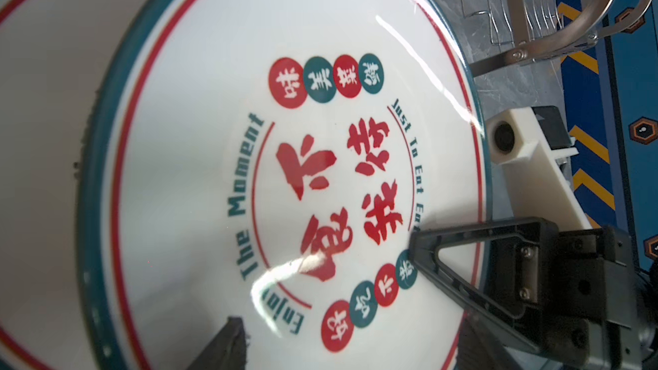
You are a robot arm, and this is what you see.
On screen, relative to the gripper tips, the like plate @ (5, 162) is higher.
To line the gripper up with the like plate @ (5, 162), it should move 11 cm left and 4 cm up.
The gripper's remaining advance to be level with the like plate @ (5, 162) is 3 cm.
